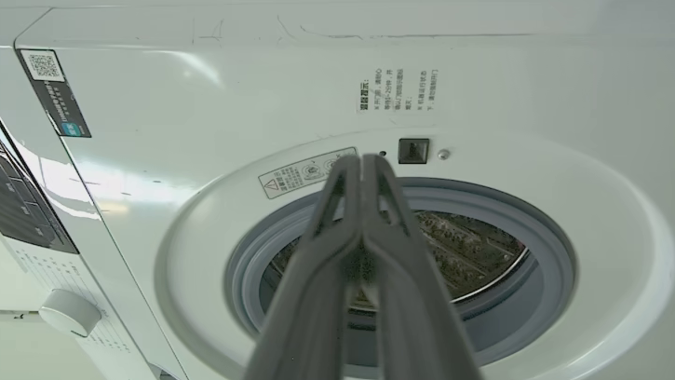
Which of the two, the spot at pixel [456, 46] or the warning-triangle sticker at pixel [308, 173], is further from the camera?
the warning-triangle sticker at pixel [308, 173]
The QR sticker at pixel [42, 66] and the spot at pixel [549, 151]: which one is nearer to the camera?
the QR sticker at pixel [42, 66]
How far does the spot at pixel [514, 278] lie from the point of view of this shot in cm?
56.2 centimetres
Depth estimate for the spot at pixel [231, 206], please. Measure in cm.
38.1 centimetres
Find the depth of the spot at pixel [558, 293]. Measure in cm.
45.8 centimetres
